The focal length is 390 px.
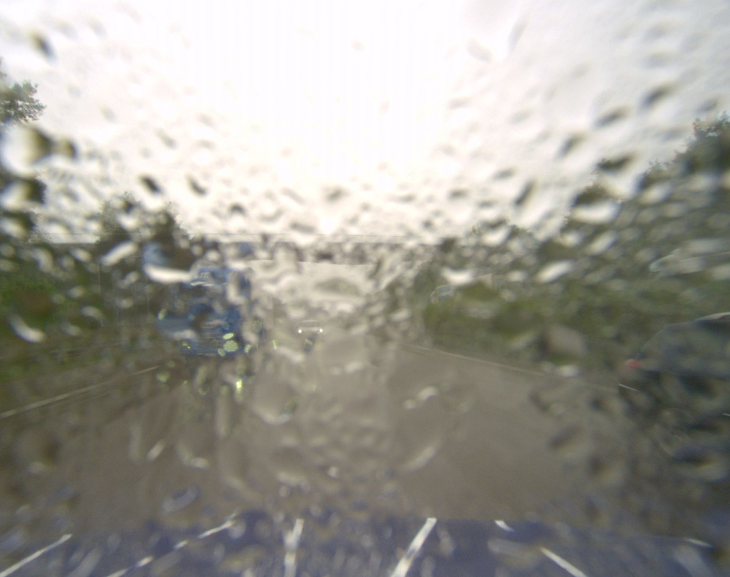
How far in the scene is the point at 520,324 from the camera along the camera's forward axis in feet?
47.4

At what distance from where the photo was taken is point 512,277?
32.1 meters

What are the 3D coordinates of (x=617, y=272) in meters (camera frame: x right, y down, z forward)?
(25.31, -1.31, 45.66)

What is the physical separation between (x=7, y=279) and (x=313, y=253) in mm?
31990

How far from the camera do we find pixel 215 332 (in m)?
14.0

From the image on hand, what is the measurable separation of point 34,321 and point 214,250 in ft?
79.4

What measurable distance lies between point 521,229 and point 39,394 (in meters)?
79.1

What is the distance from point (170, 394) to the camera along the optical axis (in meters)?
8.45

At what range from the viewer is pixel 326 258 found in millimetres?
50721

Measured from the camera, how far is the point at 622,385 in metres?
4.57

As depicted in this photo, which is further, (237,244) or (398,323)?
(237,244)

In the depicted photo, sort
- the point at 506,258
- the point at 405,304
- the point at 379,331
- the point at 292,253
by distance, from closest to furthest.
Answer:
the point at 379,331 < the point at 405,304 < the point at 292,253 < the point at 506,258

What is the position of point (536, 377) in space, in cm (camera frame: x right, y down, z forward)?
(242, 132, 609)

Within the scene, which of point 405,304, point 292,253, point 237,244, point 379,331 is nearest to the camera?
point 379,331

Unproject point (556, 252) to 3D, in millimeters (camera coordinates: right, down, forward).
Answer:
(24494, -4415, 57551)

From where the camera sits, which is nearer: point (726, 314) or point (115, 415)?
point (115, 415)

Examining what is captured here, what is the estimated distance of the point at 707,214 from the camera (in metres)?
35.9

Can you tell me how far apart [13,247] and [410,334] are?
3191 centimetres

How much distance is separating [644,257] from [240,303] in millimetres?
38322

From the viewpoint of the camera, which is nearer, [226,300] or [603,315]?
[603,315]

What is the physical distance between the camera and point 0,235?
24.3m

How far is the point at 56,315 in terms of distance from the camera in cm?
2070

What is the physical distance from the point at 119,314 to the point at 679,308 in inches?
985
